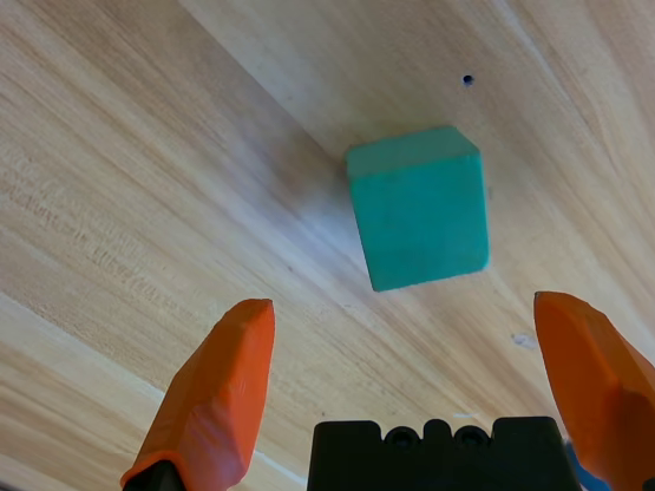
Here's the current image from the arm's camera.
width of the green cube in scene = 40 millimetres
